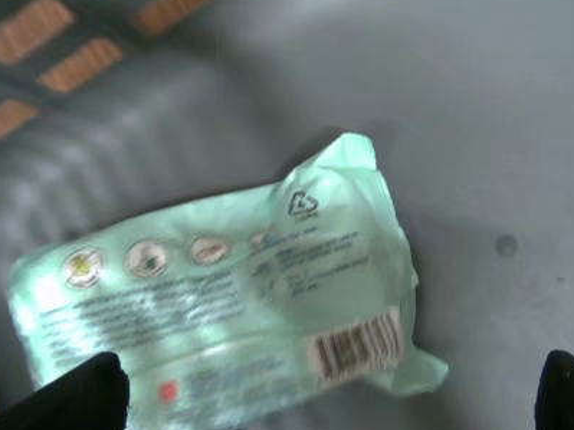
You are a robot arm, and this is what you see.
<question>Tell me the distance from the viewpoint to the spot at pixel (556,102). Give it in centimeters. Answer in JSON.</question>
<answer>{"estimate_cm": 14.9}</answer>
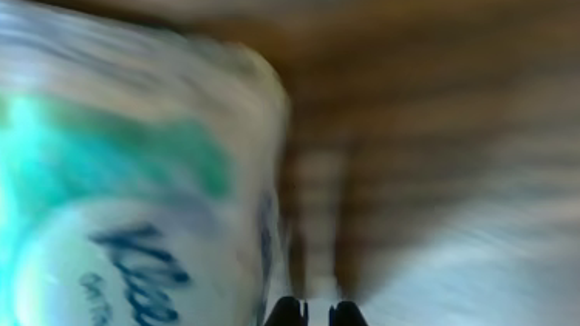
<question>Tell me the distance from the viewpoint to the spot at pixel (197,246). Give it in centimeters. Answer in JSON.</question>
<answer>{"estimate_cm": 7.5}</answer>
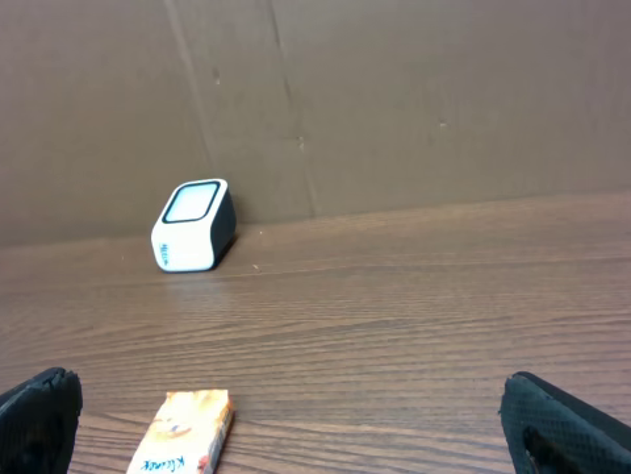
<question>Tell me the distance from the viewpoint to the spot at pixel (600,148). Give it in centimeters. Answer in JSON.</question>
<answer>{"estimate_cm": 54.7}</answer>
